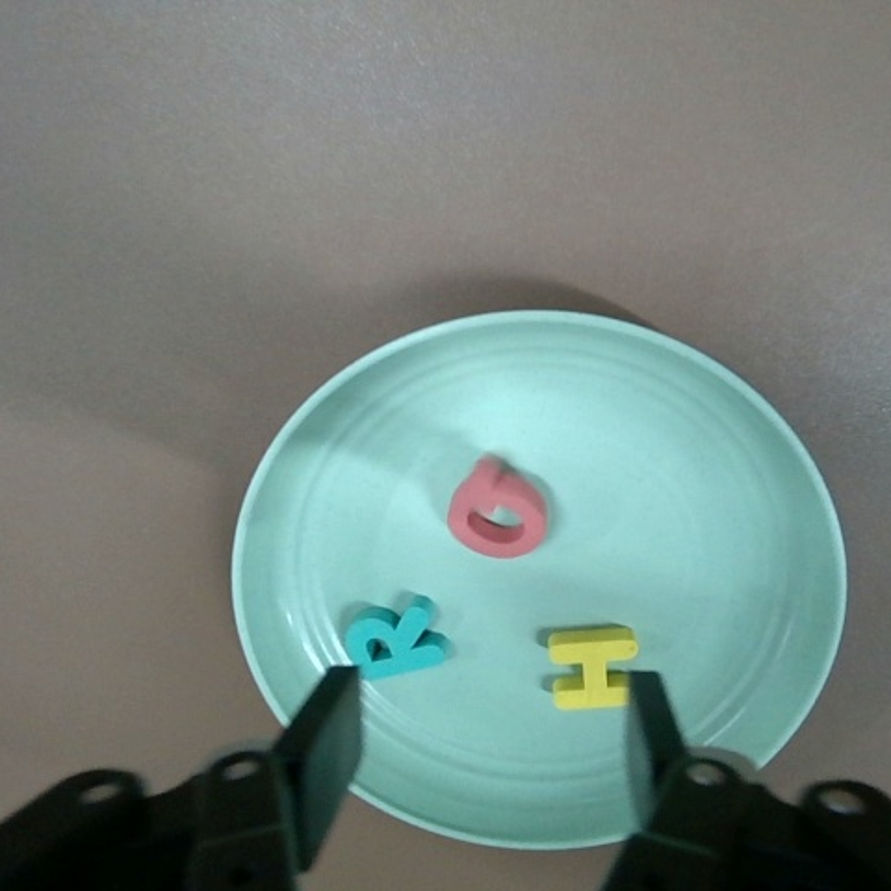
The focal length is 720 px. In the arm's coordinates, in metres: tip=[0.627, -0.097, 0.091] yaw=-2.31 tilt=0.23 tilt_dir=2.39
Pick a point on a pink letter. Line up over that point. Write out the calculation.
Pink letter: pixel (500, 509)
Going straight down, the gripper lands at: (508, 556)
Offset right in the picture ≈ -0.002 m
Offset up in the picture ≈ 0.016 m
Picture right, in the arm's axes = (cos(yaw), sin(yaw)) = (cos(-2.31), sin(-2.31)) = (-0.674, -0.739)
Picture up, in the arm's axes = (-sin(yaw), cos(yaw)) = (0.739, -0.674)
Move = offset right × picture right + offset up × picture up = -0.002 × (-0.674, -0.739) + 0.016 × (0.739, -0.674) = (0.013, -0.009) m
Goal = tip + move = (0.627, -0.097) + (0.013, -0.009) = (0.640, -0.106) m
Length of the move = √(0.013² + (-0.009)²) = 0.016 m
Lined up already (within 0.02 m)? 0.016 < 0.02, so yes
